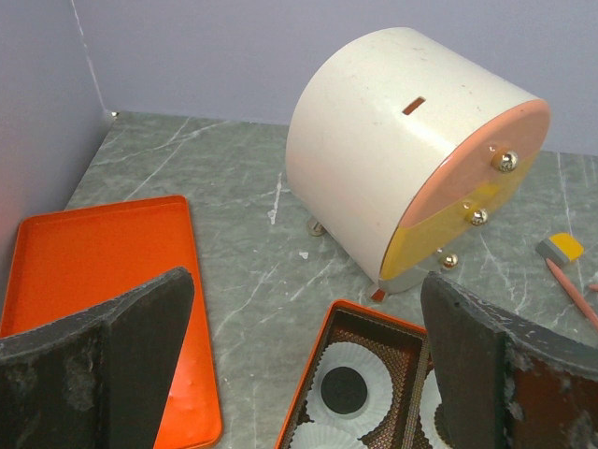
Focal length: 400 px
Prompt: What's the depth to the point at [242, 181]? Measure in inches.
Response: 23.9 in

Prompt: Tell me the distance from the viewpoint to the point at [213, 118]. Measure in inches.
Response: 27.7 in

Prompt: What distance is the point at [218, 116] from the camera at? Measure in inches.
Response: 27.7 in

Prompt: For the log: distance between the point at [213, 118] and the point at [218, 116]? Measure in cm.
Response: 0.9 cm

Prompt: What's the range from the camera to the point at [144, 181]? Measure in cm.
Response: 59.4 cm

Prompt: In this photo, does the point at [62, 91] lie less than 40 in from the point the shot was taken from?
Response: yep

